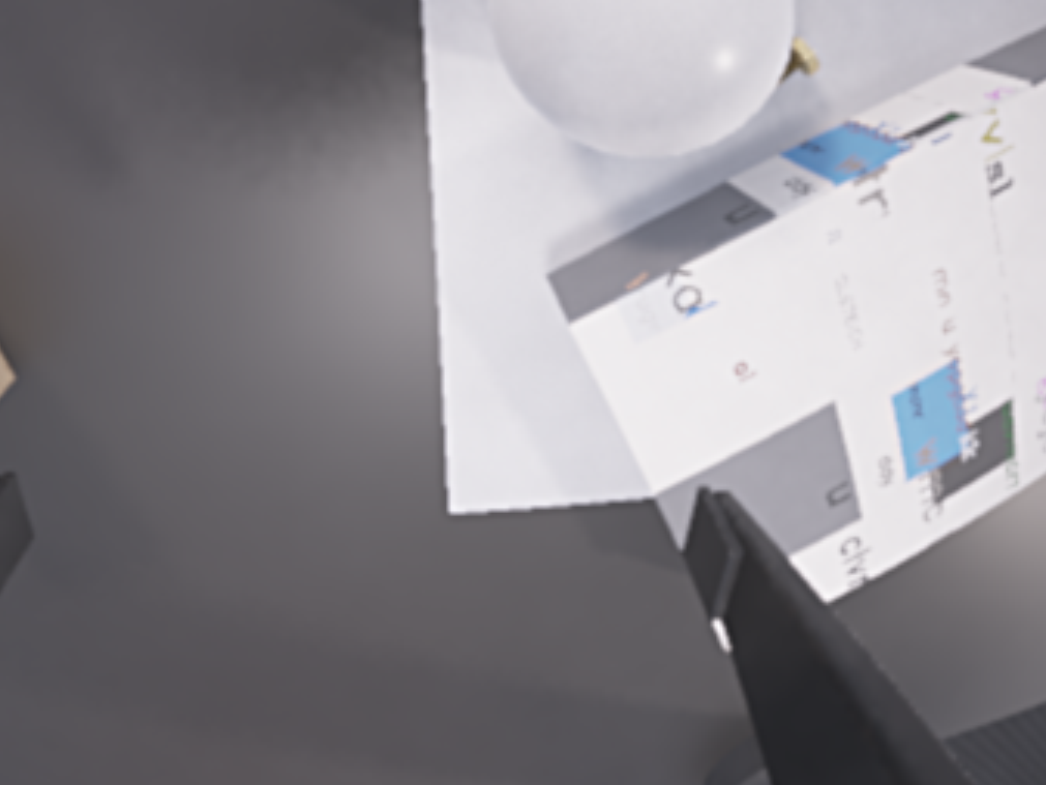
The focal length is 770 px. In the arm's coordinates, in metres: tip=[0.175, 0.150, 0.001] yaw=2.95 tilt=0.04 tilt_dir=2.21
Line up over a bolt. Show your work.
Bolt: pixel (799, 60)
Where the gripper would land: (369, 275)
Offset right in the image: about 0.096 m
Offset up in the image: about 0.057 m
Image right, in the arm's axes = (cos(yaw), sin(yaw)) = (cos(2.95), sin(2.95)) = (-0.982, 0.190)
Image up, in the arm's axes = (-sin(yaw), cos(yaw)) = (-0.190, -0.982)
Move = offset right * image right + offset up * image up = 0.096 * (-0.982, 0.190) + 0.057 * (-0.190, -0.982) = (-0.105, -0.038) m
Goal = tip + move = (0.175, 0.150) + (-0.105, -0.038) = (0.070, 0.112) m
Length of the move = sqrt((-0.105)^2 + (-0.038)^2) = 0.112 m
Already lined up (within 0.02 m)? 0.112 >= 0.02, so no
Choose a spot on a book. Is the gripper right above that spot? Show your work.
Book: pixel (898, 305)
Where the gripper would land: (369, 275)
Offset right in the image: about 0.121 m
Offset up in the image: about 0.007 m (as if seen from straight overhead; perspective puts the point's pixel below the landing spot)
Image right, in the arm's axes = (cos(yaw), sin(yaw)) = (cos(2.95), sin(2.95)) = (-0.982, 0.190)
Image up, in the arm's axes = (-sin(yaw), cos(yaw)) = (-0.190, -0.982)
Move = offset right * image right + offset up * image up = 0.121 * (-0.982, 0.190) + 0.007 * (-0.190, -0.982) = (-0.120, 0.016) m
Goal = tip + move = (0.175, 0.150) + (-0.120, 0.016) = (0.055, 0.166) m
Length of the move = sqrt((-0.120)^2 + 0.016^2) = 0.121 m
Lined up (within 0.02 m)? 0.121 >= 0.02, so no
